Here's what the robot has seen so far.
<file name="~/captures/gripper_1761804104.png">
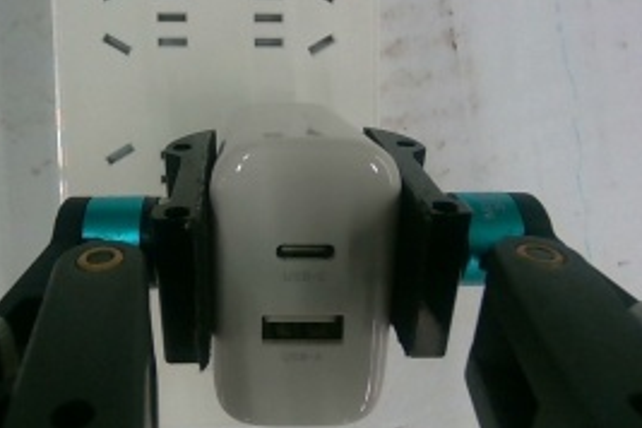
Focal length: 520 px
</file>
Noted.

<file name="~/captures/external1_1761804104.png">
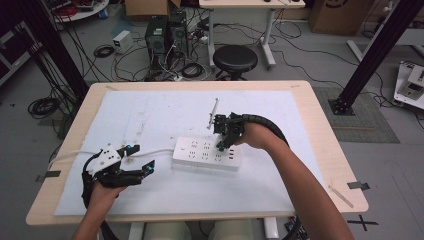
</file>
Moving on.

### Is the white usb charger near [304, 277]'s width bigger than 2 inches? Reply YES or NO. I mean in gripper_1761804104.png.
NO

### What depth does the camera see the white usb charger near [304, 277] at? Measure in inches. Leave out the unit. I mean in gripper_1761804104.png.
3.7

